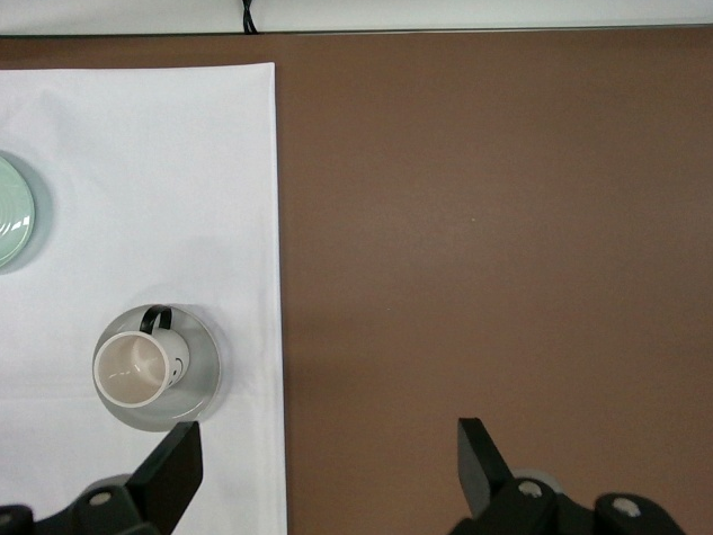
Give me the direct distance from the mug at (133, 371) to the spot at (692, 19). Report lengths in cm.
96.2 cm
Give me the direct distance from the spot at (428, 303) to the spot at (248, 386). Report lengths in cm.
29.1 cm
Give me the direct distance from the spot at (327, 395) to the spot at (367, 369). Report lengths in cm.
7.1 cm
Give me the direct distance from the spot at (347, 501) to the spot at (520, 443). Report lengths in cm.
27.0 cm
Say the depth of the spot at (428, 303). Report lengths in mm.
638 mm
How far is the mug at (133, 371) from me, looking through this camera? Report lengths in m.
0.625 m
